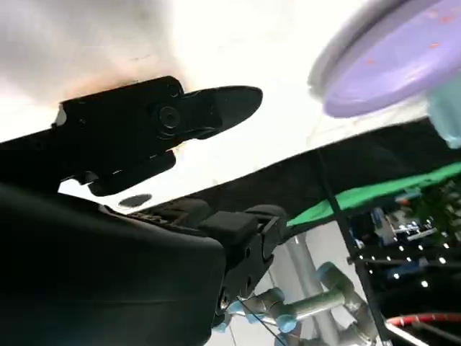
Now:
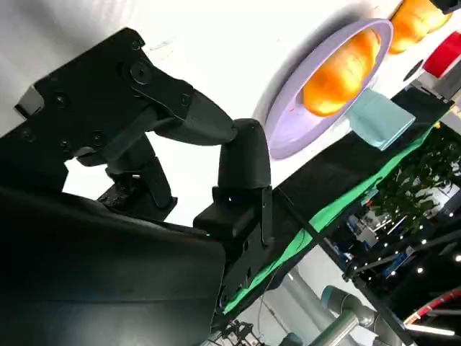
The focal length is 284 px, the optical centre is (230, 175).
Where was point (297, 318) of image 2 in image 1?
[288, 279]
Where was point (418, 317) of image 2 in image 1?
[402, 322]
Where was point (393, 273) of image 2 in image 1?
[396, 276]
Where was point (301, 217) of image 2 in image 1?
[329, 188]
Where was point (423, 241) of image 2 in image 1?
[441, 259]
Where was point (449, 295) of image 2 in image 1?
[443, 317]
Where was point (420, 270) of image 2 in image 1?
[424, 283]
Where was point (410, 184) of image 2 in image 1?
[455, 200]
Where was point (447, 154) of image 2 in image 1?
out of view
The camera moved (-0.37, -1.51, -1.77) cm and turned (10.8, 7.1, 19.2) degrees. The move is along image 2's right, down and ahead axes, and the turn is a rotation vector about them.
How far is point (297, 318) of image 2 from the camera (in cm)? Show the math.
Match in image 1: (288, 279)
Lens distortion: small
With the camera's turn undone = (288, 279) rotated by (-10.8, -7.1, -19.2) degrees = (298, 319)
Disparity in x = 298 - 297 = 1 px, too small to triangulate
Depth ≈ 168.9 cm
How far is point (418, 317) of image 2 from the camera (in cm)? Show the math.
Match in image 1: (402, 322)
Lens distortion: small
With the camera's turn undone = (402, 322) rotated by (-10.8, -7.1, -19.2) degrees = (419, 318)
Disparity in x = 419 - 418 = 1 px, too small to triangulate
Depth ≈ 464.1 cm
